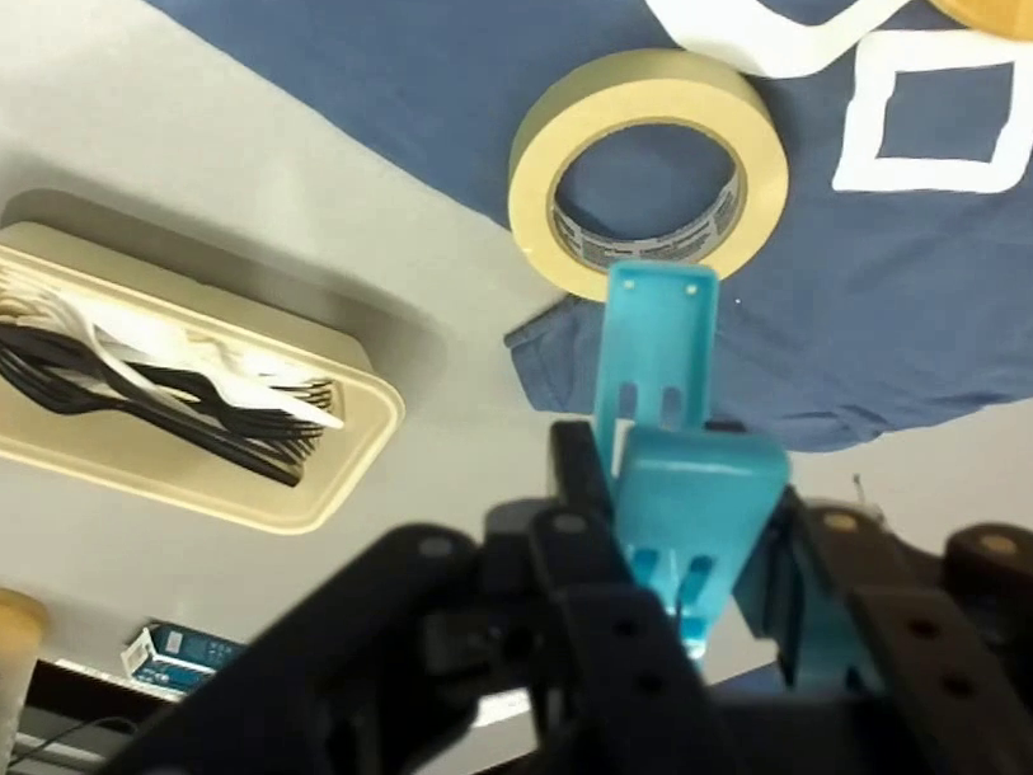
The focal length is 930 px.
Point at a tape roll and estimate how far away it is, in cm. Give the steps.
Position in the image: (533, 175)
Edges: (509, 195), (782, 146)
Size in pixels = √((782 − 509)² + (195 − 146)²) = 277 px
True size ≈ 11.0 cm
Depth = focal length × true size ÷ size in pixels = 930 × 11.0 ÷ 277 = 36.9 cm
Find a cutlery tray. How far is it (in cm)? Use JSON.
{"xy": [156, 461], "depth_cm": 52.5}
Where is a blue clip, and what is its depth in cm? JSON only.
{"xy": [700, 489], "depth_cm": 13.9}
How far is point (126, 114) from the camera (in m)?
0.388
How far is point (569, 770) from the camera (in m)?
0.086
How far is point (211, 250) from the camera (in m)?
0.449
